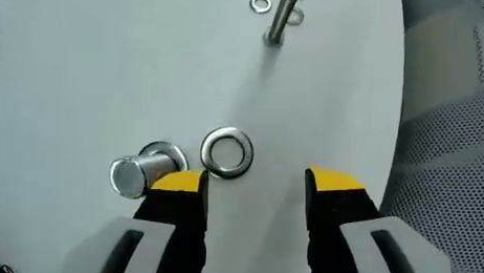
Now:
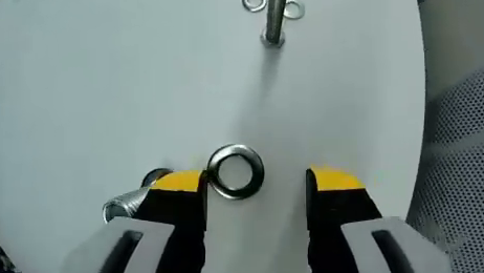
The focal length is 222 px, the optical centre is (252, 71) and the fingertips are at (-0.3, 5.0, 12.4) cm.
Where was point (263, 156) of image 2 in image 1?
[254, 141]
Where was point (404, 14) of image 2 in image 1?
[392, 34]
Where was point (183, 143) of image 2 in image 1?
[181, 123]
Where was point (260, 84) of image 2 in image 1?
[258, 77]
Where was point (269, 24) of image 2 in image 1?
[274, 26]
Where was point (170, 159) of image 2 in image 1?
[168, 136]
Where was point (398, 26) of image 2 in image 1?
[384, 45]
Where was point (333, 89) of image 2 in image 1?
[322, 90]
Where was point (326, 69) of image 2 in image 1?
[317, 72]
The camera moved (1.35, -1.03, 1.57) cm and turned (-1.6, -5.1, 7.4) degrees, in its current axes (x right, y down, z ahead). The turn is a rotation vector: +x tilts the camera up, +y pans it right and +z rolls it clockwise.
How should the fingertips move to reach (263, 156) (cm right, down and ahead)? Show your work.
Match in image 1: (254, 141)
Lens distortion: too large to triangulate
Estimated depth ≈ 13.1 cm
Right of the camera ≈ 0.7 cm
Down from the camera ≈ 5.3 cm
From the fingertips = (right, down, depth) - fingertips = (0.7, 5.3, 13.1) - (-0.3, 5.0, 12.4) = (1.0, 0.3, 0.7) cm
Would closing now pinch that exact spot? maybe
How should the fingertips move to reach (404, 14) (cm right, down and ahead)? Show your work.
Match in image 1: (392, 34)
Lens distortion: too large to triangulate
Estimated depth ≈ 16.2 cm
Right of the camera ≈ 13.8 cm
Down from the camera ≈ -5.2 cm
From the fingertips = (right, down, depth) - fingertips = (13.8, -5.2, 16.2) - (-0.3, 5.0, 12.4) = (14.1, -10.2, 3.8) cm
Would closing now pinch that exact spot? no
